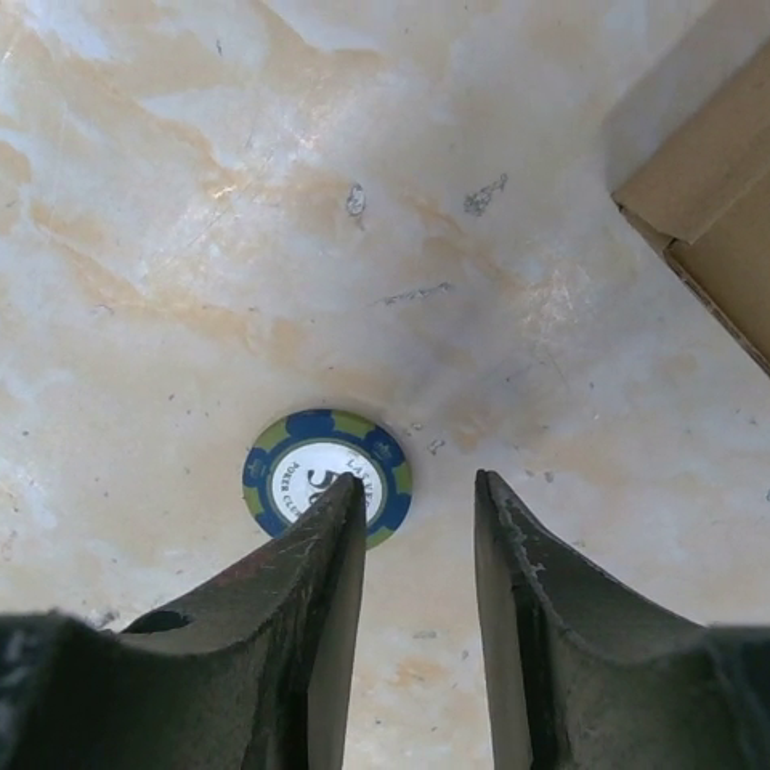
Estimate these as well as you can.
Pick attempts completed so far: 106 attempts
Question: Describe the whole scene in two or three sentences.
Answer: A blue and green poker chip with a white center lies on a cream and tan marbled surface that has scuffs and chips in it. Two dark gripper fingers reach in from the bottom, and one of them covers part of the chip. The corner of a brown cardboard box is visible at the upper right.

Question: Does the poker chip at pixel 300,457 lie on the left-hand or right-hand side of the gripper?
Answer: left

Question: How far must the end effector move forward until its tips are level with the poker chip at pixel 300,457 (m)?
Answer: 0.011

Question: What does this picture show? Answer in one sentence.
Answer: It shows a gripper's two dark fingers above a worn marbled surface with a poker chip on it and part of a cardboard box nearby.

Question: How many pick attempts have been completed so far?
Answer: So far, 106 attempts have been completed.

